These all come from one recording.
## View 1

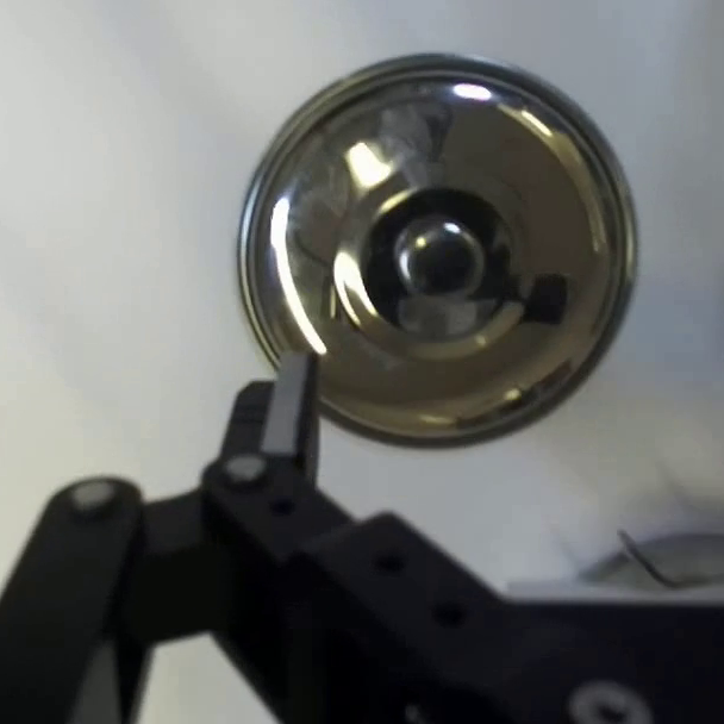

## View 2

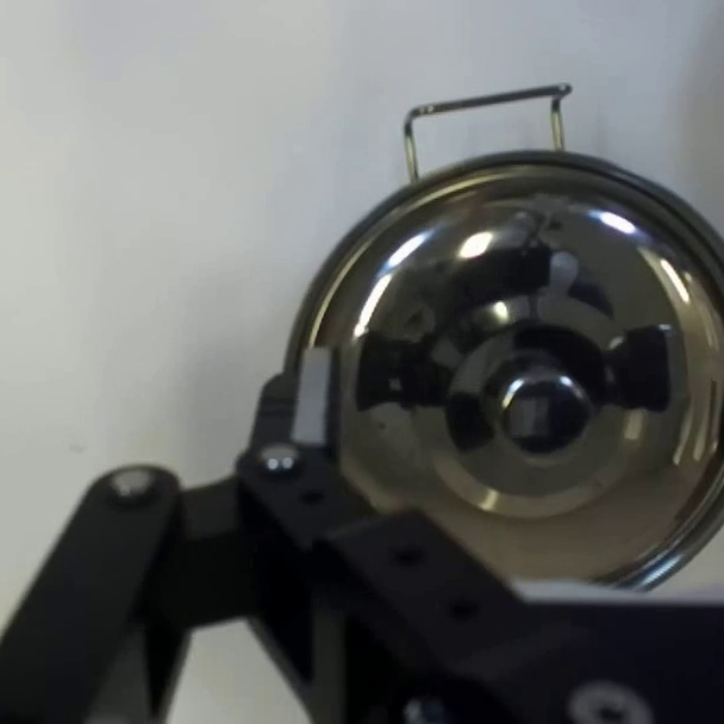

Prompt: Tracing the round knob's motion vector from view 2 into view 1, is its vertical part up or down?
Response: Up

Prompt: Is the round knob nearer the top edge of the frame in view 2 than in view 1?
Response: No

